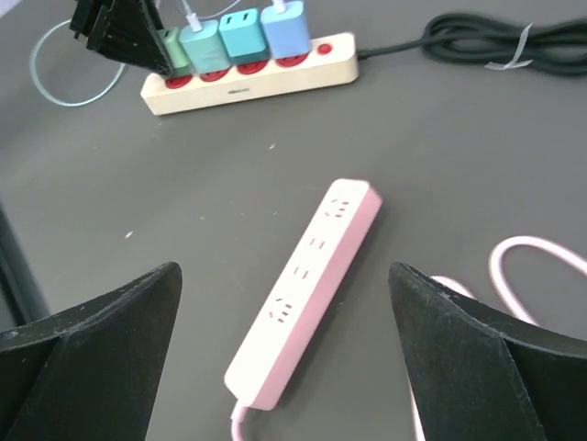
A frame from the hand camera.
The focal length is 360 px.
**depth check: the point at (441, 33) vs the point at (448, 406), which is farther**
The point at (441, 33) is farther.

**What is the true 3D distance from the point at (404, 99) to the pink power strip seen at (307, 285)?**
Approximately 220 millimeters.

**depth of the point at (337, 338)**
306 millimeters or so.

**The point at (536, 413) or the pink power strip seen at (307, 285), farther from camera?**
It would be the pink power strip seen at (307, 285).

